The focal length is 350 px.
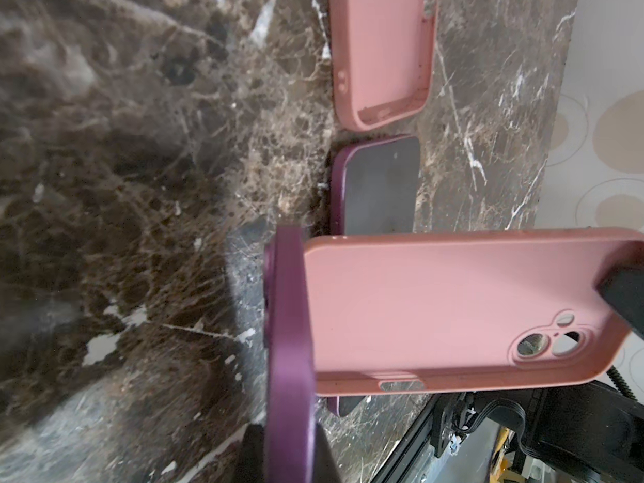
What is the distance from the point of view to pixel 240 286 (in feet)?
0.429

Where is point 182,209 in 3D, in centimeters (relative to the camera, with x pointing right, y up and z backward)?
(-4.5, 0.9, -10.5)

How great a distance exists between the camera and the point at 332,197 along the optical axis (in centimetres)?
15.8

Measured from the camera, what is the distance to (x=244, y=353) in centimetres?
14.0

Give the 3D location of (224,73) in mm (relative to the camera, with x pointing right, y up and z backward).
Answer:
(-32, 50, -108)

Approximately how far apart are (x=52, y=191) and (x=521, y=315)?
0.185 m

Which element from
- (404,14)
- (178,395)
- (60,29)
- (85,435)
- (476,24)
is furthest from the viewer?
(476,24)

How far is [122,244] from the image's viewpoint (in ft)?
0.305

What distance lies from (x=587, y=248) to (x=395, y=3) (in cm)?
13.1

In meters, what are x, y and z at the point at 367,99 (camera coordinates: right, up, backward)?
(0.020, 0.063, -0.169)

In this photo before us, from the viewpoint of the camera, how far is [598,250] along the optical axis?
0.157 metres

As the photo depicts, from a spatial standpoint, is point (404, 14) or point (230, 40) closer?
point (230, 40)

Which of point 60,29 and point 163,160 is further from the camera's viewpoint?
point 163,160

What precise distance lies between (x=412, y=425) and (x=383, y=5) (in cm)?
31.8

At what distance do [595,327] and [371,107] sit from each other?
0.143 m

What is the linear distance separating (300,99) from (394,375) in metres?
0.128

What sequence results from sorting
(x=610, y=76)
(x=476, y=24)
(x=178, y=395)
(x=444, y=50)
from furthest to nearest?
(x=610, y=76) > (x=476, y=24) > (x=444, y=50) > (x=178, y=395)

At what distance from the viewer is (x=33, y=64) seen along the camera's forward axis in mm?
70

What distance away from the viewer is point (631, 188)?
0.561m

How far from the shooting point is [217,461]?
5.54 inches

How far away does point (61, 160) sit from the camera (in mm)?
78

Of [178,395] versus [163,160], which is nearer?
[163,160]

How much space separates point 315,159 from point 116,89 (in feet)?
0.273
